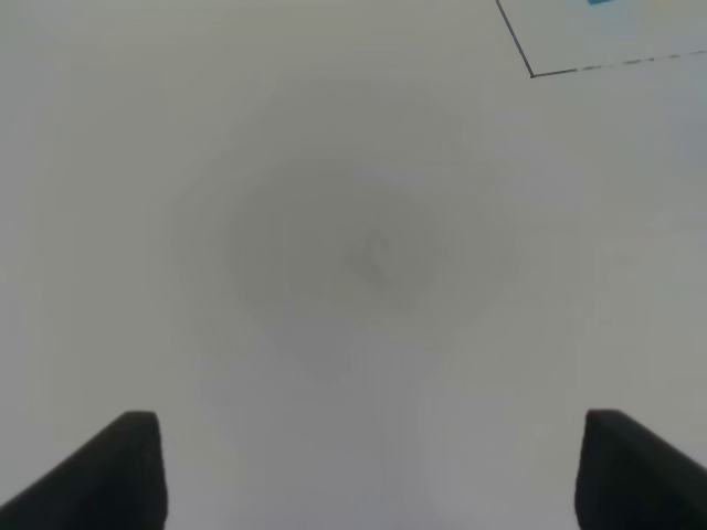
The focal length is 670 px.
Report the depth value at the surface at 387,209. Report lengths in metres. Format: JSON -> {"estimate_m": 0.45}
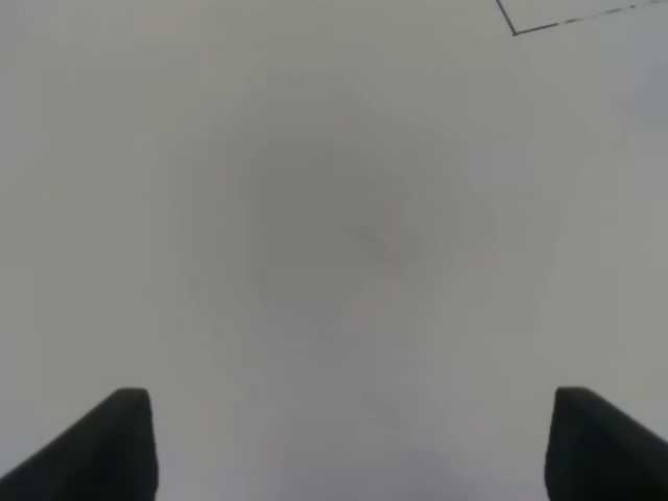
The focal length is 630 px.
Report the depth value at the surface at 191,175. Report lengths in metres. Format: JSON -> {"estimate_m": 0.48}
